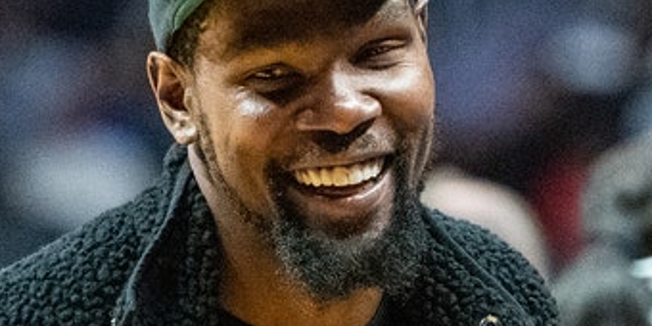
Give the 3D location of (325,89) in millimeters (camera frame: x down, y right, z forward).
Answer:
(-82, -1, 4570)

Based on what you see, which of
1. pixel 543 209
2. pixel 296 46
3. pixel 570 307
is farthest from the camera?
pixel 543 209

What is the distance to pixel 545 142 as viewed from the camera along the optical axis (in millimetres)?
16603

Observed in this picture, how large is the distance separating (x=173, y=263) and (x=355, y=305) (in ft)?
0.84

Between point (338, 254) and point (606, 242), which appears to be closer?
point (338, 254)

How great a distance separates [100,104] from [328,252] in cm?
1265

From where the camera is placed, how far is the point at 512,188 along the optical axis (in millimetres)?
16292

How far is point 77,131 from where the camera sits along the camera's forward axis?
17149 mm

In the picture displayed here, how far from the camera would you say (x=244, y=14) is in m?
4.59

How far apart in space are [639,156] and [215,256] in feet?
9.82

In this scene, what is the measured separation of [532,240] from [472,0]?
8.77 m

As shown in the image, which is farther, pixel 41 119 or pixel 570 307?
pixel 41 119

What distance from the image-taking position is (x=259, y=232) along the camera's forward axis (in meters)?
4.76

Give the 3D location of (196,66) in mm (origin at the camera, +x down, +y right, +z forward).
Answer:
(-111, -148, 4724)

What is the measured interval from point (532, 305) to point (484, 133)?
11.8 meters

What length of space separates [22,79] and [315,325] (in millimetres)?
12990

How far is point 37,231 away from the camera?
1690 centimetres

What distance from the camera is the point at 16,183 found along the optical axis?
1723cm

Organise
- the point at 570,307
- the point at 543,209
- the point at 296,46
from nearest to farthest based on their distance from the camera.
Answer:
the point at 296,46
the point at 570,307
the point at 543,209

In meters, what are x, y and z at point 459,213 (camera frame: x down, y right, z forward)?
(0.11, 0.29, 9.04)

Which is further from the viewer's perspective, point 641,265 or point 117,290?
point 641,265

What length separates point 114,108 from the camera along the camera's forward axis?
17273mm

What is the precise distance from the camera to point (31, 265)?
4.81m
